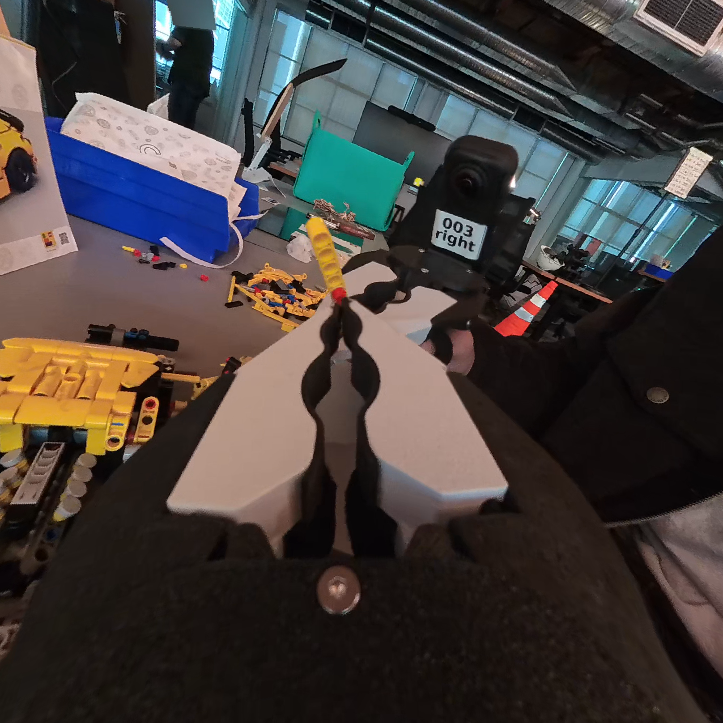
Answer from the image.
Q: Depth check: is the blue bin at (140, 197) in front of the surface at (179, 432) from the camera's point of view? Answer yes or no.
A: No.
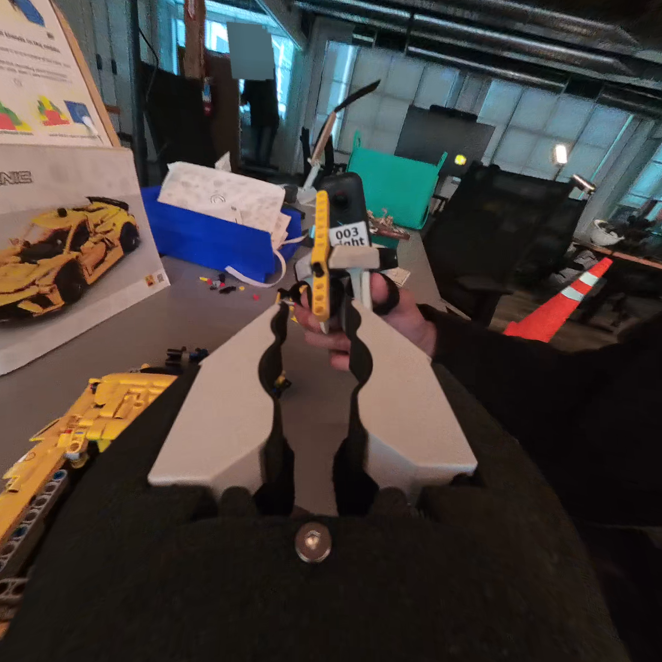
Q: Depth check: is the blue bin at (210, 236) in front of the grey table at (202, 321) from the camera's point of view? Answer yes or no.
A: No.
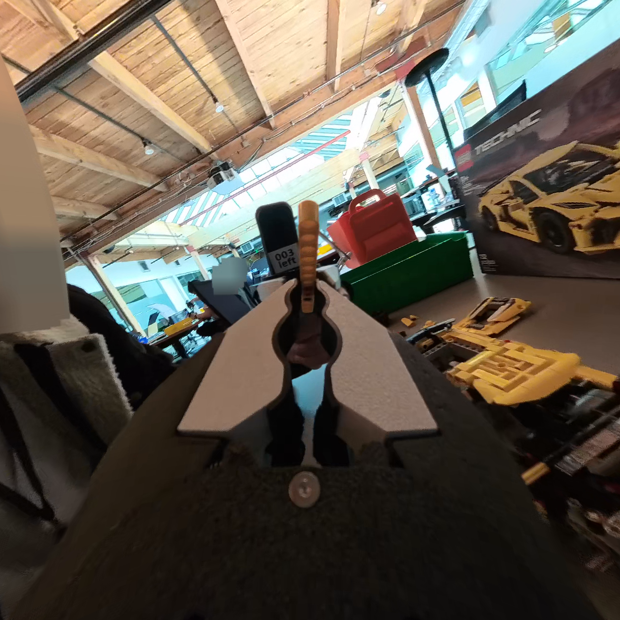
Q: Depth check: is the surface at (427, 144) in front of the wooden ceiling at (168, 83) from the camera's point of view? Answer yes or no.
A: No.
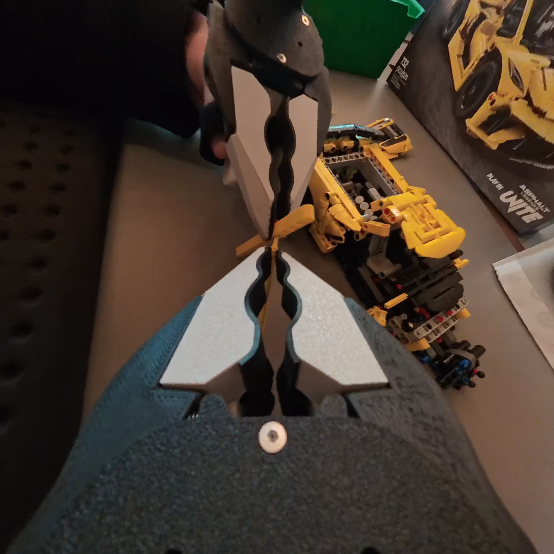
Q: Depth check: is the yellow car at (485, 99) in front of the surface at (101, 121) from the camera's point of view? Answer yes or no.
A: No.
